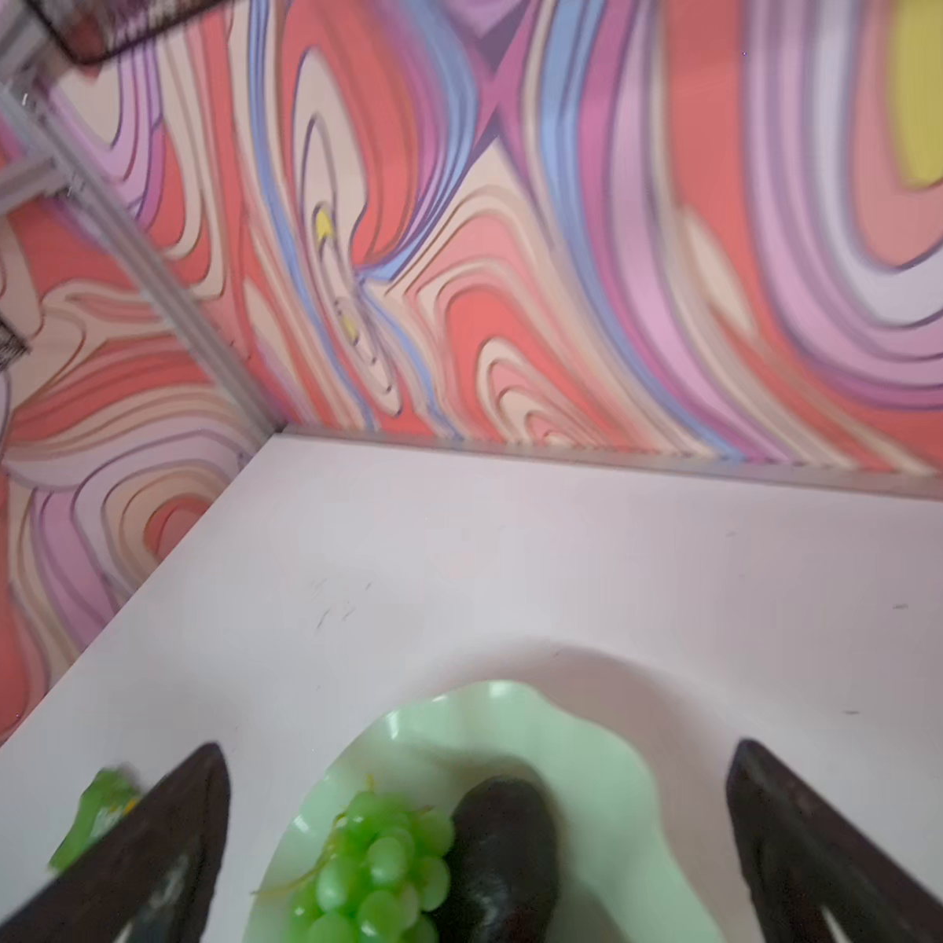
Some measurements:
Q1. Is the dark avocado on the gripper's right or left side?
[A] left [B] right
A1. B

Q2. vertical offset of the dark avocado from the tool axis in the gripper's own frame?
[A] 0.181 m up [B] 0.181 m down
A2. B

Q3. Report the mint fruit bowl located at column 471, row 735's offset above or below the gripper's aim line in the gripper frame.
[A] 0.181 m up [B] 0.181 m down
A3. B

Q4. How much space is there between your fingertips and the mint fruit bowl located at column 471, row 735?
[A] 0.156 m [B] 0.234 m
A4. B

